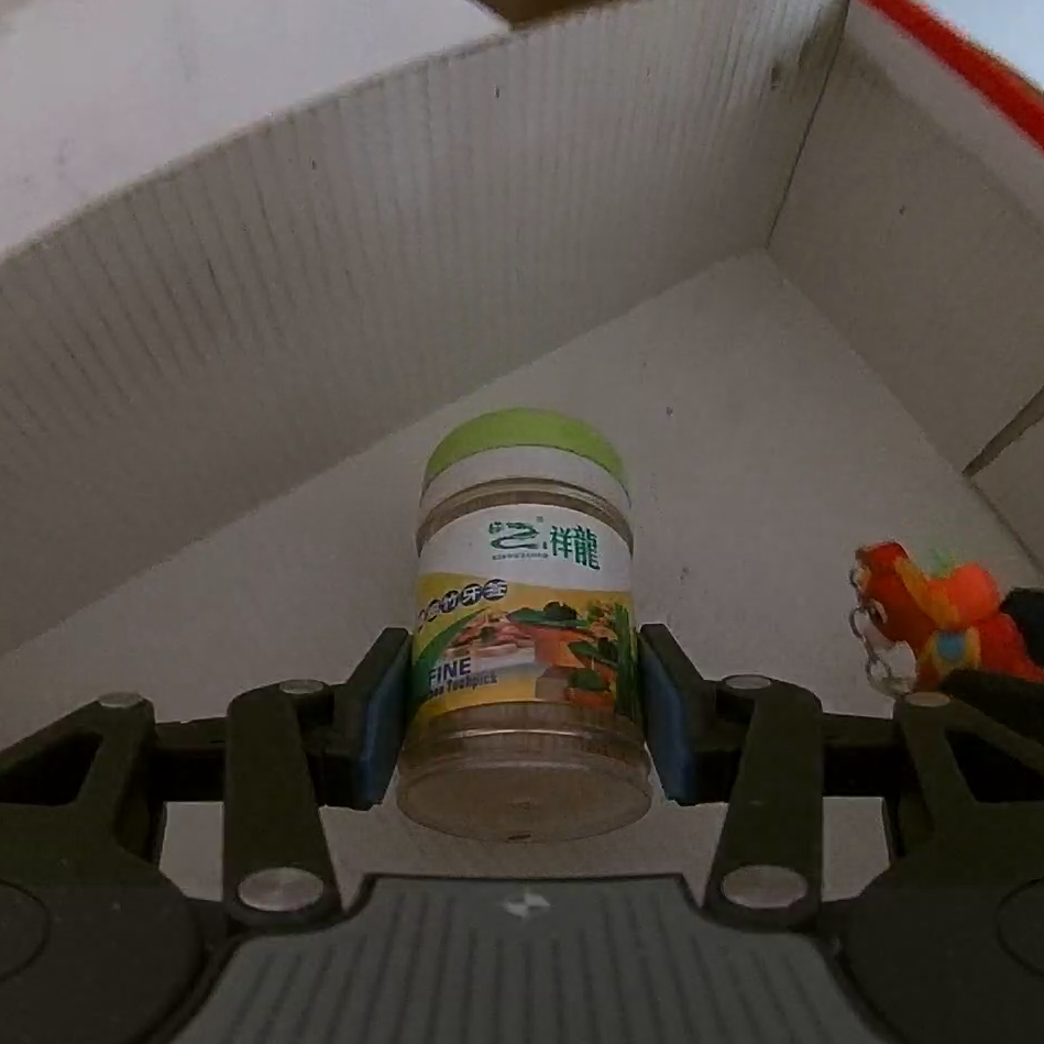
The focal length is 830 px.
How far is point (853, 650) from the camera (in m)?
0.19
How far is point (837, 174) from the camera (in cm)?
20.7
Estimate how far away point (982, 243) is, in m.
0.17
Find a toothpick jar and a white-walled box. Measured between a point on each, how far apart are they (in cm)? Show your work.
Toothpick jar: pixel (525, 597), depth ≈ 13.3 cm
White-walled box: pixel (270, 244), depth ≈ 13.9 cm
Offset across the image ≈ 7.5 cm
Depth offset = 13.9 − 13.3 = 0.6 cm
Distance = √(offset across the image² + depth offset²) = √(7.5² + 0.6²) = 7.5 cm
